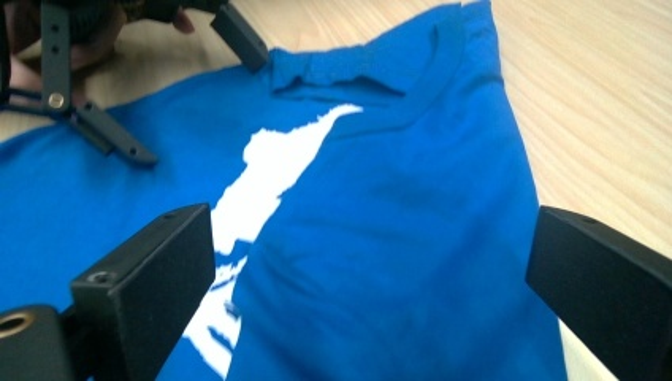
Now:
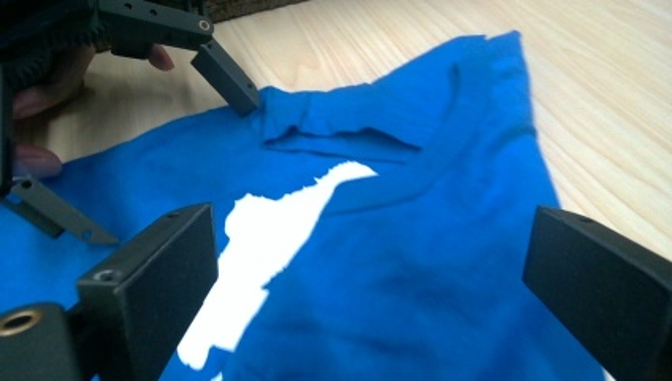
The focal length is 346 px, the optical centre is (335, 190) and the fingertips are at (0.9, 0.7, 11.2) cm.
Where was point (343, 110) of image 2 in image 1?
[339, 64]
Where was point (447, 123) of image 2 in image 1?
[427, 73]
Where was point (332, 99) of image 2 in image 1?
[330, 56]
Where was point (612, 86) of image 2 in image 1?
[570, 47]
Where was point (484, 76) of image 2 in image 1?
[458, 37]
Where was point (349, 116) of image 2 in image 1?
[345, 68]
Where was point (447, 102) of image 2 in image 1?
[427, 57]
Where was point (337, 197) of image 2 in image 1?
[336, 128]
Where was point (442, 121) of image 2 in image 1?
[423, 72]
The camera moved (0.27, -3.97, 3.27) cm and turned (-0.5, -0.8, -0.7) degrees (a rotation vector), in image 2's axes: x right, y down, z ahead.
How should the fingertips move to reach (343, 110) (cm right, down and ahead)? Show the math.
In image 1: (339, 64)
Lens distortion: small
Without the rotation = (339, 64) rotated by (0.5, 0.8, 0.7) degrees = (345, 61)
Shift in y = 61 - 110 = -49 px
Pixels from centre = 61 - 190 = -129 px
Depth = (focal length * move down - pixels from centre * move ahead) / shift = (346 * (-3.97) - (-129) * 3.27) / (-49) = (-1373.62 - (-421.83)) / (-49) = -951.79 / (-49) = 19.4 cm
Right of the camera = (x - centre x) * depth / focal length = (343 - 335) * 19.4 / 346 = 0.4 cm
Down from the camera = (y - centre y) * depth / focal length = (110 - 190) * 19.4 / 346 = -4.5 cm
From the fingertips = (right, down, depth) - fingertips = (0.4, -4.5, 19.4) - (0.9, 0.7, 11.2) = (-0.5, -5.2, 8.2) cm
If I closed now, would that point be between the fingertips? no
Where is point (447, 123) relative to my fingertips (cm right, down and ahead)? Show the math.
In image 1: (427, 73)
Lens distortion: small
Without the rotation = (427, 73) rotated by (0.5, 0.8, 0.7) degrees = (434, 70)
Shift in y = 70 - 123 = -53 px
Pixels from centre = 70 - 190 = -120 px
Depth = (focal length * move down - pixels from centre * move ahead) / shift = (346 * (-3.97) - (-120) * 3.27) / (-53) = (-1373.62 - (-392.4)) / (-53) = -981.22 / (-53) = 18.5 cm
Right of the camera = (x - centre x) * depth / focal length = (447 - 335) * 18.5 / 346 = 6.0 cm
Down from the camera = (y - centre y) * depth / focal length = (123 - 190) * 18.5 / 346 = -3.6 cm
From the fingertips = (right, down, depth) - fingertips = (6.0, -3.6, 18.5) - (0.9, 0.7, 11.2) = (5.1, -4.3, 7.3) cm
If I closed now, would that point be between the fingertips? no
